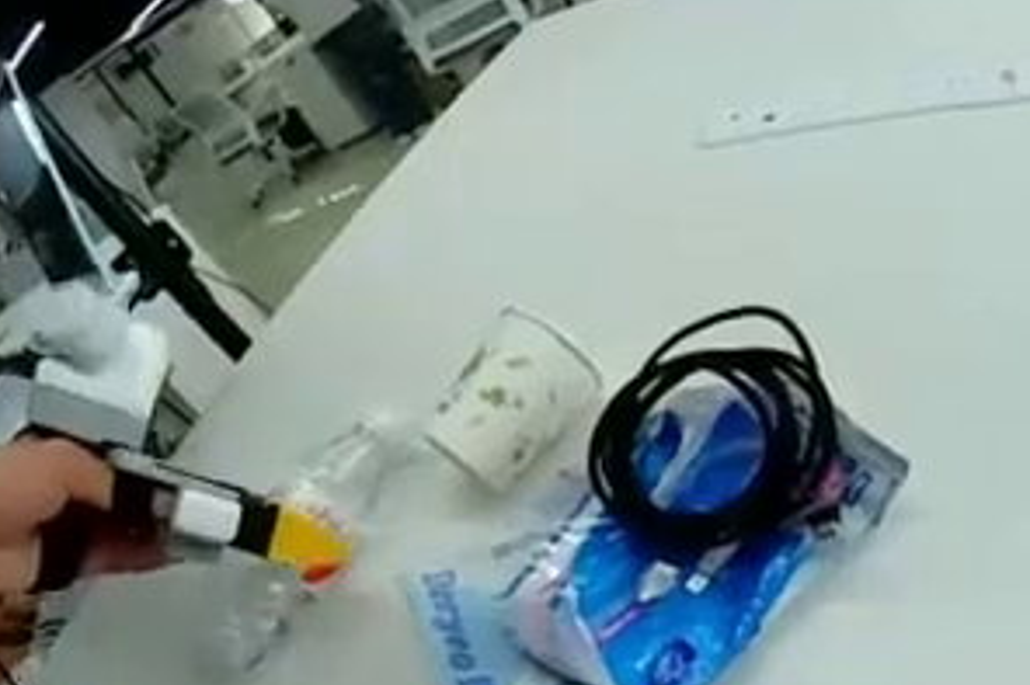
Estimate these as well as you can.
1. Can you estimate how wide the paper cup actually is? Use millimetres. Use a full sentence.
In reality, the paper cup is 58 mm wide.
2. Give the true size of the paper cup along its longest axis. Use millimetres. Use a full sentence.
End to end, the paper cup spans about 83 mm.
